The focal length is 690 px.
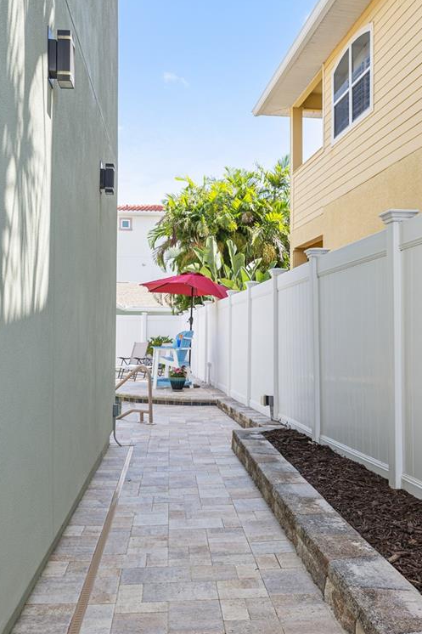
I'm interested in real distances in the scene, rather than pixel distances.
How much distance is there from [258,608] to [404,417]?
185 centimetres

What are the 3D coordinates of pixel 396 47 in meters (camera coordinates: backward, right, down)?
(-8.65, 2.37, -3.45)

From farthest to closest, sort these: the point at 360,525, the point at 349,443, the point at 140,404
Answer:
the point at 140,404, the point at 349,443, the point at 360,525

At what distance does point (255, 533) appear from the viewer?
15.5 ft

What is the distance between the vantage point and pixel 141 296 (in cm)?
3533

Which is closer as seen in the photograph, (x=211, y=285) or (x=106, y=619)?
(x=106, y=619)

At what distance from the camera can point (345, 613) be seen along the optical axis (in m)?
3.16

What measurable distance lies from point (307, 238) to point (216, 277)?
18.5ft

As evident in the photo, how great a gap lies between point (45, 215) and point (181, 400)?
948 cm

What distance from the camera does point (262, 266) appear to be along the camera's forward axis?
22.9m

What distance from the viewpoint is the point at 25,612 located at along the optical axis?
3.43 metres

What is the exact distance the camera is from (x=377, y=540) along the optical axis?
3.82 metres

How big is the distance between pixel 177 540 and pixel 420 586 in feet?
6.30

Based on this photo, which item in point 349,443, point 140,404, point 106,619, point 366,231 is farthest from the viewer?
point 140,404

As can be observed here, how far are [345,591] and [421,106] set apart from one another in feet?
20.9

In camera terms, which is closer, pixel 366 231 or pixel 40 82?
pixel 40 82

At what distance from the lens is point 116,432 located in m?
9.61

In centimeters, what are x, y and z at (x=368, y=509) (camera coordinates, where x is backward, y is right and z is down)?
(-443, 99, 120)

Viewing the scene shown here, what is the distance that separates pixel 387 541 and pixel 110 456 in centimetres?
443

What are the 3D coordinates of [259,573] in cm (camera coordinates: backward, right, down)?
(-397, 27, 142)

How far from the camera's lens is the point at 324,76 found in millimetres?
11625

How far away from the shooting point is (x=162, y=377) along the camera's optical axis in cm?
1571

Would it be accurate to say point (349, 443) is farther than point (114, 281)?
No
